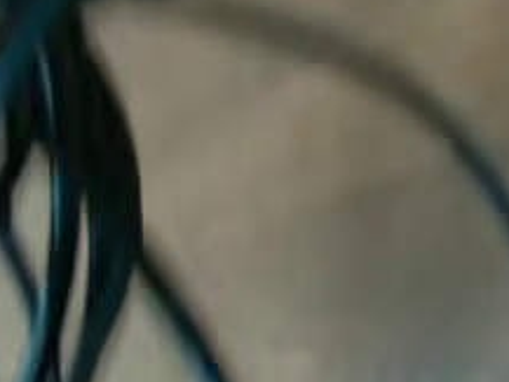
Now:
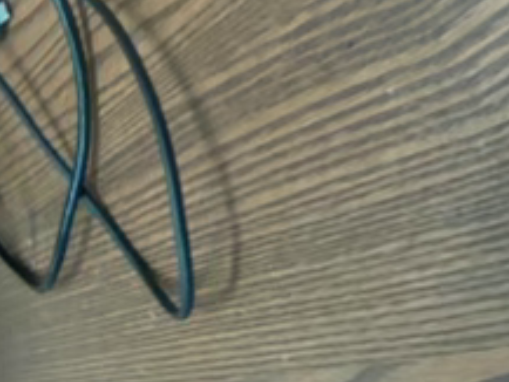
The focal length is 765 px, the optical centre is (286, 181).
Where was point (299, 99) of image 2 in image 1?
out of view
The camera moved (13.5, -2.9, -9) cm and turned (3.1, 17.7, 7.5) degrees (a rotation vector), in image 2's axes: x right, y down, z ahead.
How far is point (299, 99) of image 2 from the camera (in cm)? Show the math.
Same point in image 1: out of view, so can't triangulate
Depth ≈ 20.4 cm
